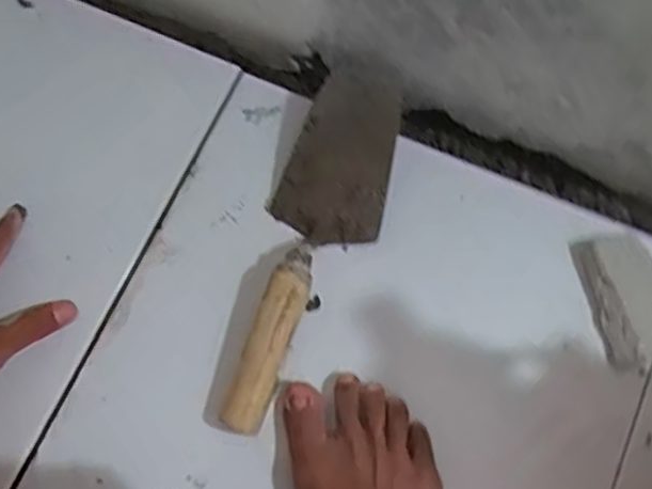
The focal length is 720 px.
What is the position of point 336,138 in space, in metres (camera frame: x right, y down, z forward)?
(0.008, -0.085, 0.575)

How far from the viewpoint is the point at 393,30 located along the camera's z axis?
21.57 inches

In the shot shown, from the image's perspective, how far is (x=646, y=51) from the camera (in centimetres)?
46.1

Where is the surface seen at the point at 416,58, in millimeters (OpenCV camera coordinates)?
(72, -147, 571)

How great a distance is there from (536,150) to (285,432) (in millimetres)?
317

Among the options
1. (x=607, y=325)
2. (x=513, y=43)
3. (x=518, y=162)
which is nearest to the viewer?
(x=513, y=43)

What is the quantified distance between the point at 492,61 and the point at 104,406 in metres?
0.394

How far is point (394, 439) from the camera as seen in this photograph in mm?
510

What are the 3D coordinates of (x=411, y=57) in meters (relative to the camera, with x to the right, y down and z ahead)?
(0.068, -0.149, 0.573)

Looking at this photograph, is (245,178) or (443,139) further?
(443,139)

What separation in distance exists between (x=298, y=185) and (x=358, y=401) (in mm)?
181

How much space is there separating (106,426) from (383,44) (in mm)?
371

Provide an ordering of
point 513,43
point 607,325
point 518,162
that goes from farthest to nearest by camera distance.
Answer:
point 518,162 > point 607,325 > point 513,43

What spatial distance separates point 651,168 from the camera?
567mm

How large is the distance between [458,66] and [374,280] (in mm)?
179

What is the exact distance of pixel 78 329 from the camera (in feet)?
1.827

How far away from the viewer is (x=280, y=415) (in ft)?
1.800

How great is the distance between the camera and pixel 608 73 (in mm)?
496

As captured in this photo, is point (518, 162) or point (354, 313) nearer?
point (354, 313)

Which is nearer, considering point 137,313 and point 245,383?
point 245,383

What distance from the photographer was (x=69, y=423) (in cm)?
54.7

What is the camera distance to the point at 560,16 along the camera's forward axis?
46.3cm

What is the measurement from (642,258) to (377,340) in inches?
8.47
